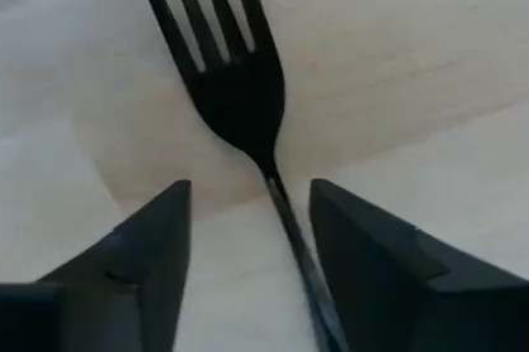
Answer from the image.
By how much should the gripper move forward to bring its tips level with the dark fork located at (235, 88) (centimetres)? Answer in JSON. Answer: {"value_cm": 0.6}
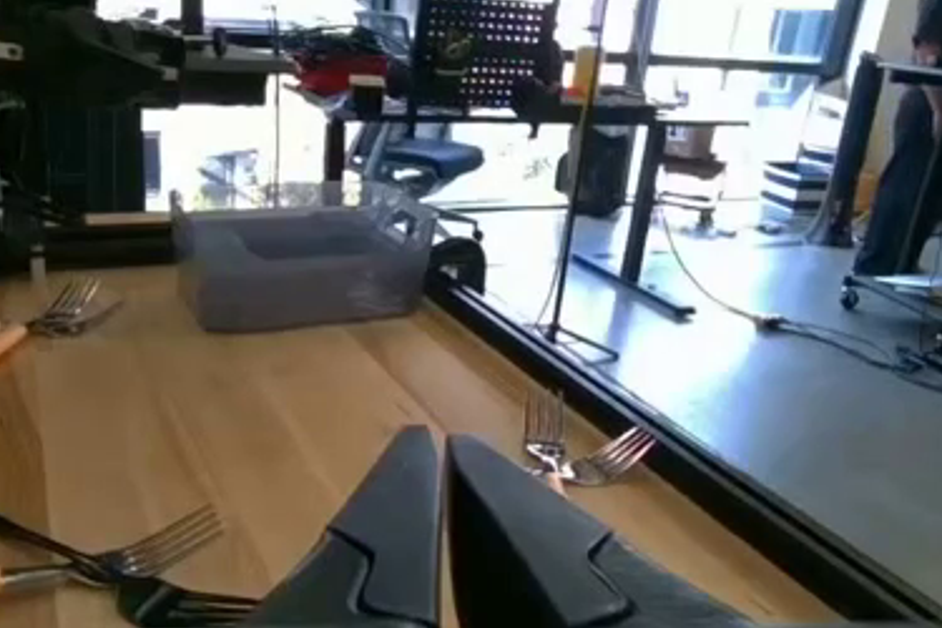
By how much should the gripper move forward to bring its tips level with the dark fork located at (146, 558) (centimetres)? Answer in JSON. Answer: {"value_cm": 20.6}
